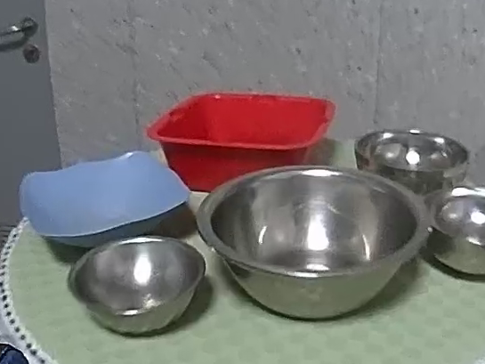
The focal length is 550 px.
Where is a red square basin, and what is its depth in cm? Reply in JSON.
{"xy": [242, 127], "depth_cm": 81.1}
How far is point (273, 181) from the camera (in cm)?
56.6
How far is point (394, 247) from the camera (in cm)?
49.2
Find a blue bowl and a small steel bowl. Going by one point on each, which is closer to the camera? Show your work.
Blue bowl: pixel (102, 197), depth ≈ 61.8 cm
Small steel bowl: pixel (138, 283), depth ≈ 48.1 cm
Compare the depths: 48.1 < 61.8
Closer: small steel bowl
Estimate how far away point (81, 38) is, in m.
1.303
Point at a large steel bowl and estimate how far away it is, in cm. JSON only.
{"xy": [313, 237], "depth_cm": 56.4}
